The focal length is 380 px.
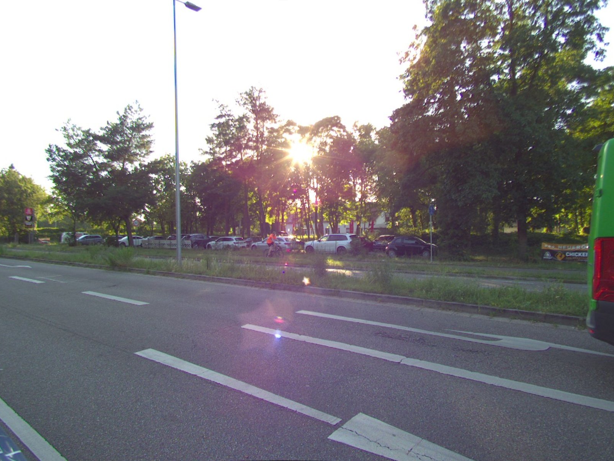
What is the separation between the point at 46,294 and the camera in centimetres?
924

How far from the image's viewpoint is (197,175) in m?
55.9

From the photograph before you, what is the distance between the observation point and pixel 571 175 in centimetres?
2087

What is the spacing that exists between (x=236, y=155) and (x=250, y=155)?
187 cm

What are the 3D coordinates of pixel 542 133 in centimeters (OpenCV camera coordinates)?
(1109, -446, 1871)

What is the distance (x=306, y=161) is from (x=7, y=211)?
5192cm

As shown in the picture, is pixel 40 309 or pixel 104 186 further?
pixel 104 186

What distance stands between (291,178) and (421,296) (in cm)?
3748

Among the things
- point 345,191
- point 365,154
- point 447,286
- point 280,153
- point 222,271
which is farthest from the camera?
point 280,153

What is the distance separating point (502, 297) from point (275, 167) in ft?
136

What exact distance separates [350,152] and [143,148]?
24391 millimetres

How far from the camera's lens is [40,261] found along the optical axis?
19900mm

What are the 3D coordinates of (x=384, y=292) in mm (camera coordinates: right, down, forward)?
(1646, 1300, 8325)

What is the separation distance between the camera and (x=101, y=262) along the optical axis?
1681 centimetres

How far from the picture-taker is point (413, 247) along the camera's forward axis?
25.9m

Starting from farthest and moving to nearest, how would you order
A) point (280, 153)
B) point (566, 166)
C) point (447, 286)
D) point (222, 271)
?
point (280, 153), point (566, 166), point (222, 271), point (447, 286)

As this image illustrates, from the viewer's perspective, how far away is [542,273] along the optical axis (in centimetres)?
1683

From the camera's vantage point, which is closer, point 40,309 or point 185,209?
point 40,309

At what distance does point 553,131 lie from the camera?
60.9ft

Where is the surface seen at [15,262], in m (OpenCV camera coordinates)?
(-16.62, 1.77, 20.96)

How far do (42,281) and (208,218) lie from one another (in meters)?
43.5

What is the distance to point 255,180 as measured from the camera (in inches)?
2306

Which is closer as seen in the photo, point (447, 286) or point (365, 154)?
point (447, 286)
